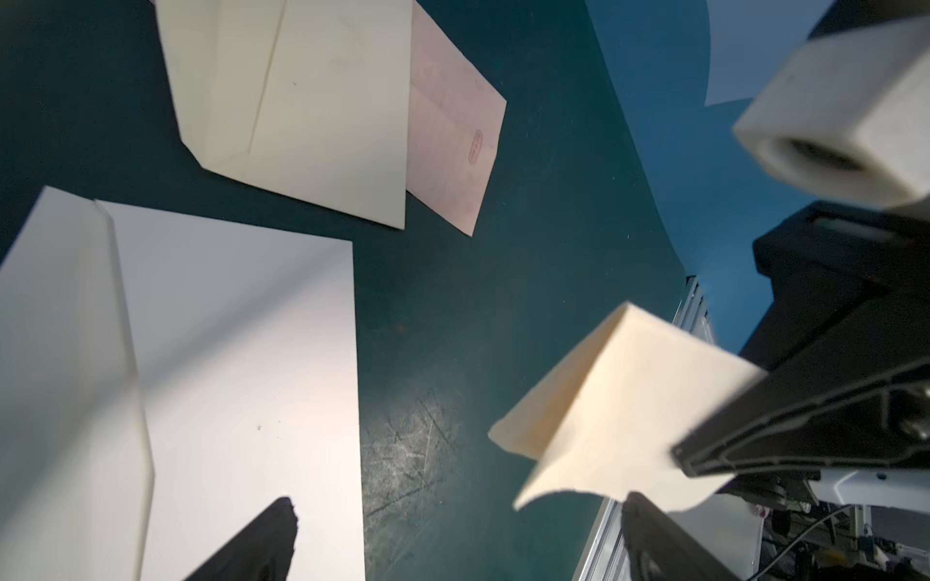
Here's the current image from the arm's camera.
How far away from the fingertips is the paper at pixel 457,105? Answer in centimeters.
Answer:
approximately 26.6 cm
